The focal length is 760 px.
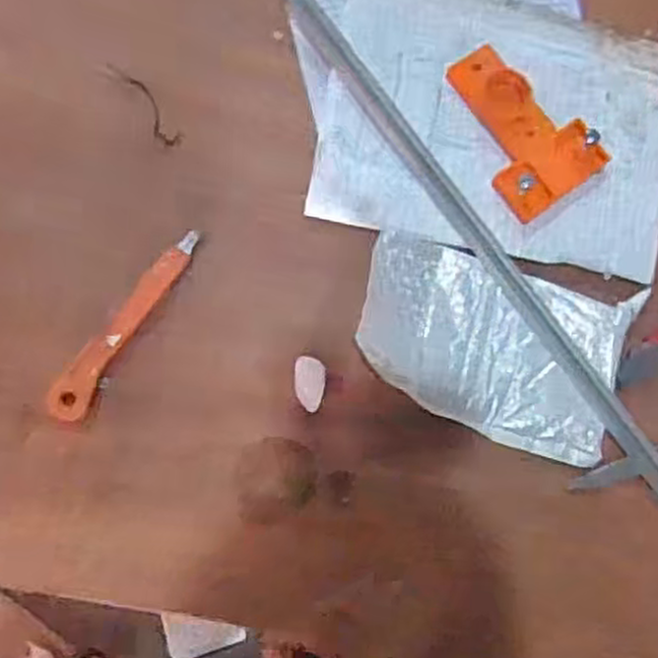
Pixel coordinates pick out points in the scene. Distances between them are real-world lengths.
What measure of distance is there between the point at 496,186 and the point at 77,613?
1.08 metres

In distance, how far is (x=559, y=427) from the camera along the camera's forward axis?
495 mm

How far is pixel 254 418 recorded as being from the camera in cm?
48.2

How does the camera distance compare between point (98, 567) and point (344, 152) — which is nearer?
point (98, 567)

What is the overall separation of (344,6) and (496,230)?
184mm

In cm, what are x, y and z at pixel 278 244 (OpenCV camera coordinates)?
(-3.2, -5.2, 51.3)

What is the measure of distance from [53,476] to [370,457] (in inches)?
7.76

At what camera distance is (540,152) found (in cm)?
52.7

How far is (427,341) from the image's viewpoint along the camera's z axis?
498mm

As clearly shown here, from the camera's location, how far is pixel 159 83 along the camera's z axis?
0.54 meters

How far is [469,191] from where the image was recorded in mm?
525

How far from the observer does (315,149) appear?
1.750 feet

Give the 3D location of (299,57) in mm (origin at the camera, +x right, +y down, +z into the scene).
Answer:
(-17, -180, 549)

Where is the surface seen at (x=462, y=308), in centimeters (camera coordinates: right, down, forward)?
(9.1, -1.2, 51.4)

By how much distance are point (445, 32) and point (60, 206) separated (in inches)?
11.17

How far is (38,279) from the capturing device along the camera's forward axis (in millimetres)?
492

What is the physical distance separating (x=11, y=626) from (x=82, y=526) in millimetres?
985

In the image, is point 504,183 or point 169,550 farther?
point 504,183

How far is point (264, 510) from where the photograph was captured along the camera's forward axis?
0.47m

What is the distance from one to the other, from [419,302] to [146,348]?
0.581 feet

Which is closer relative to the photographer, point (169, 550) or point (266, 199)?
point (169, 550)
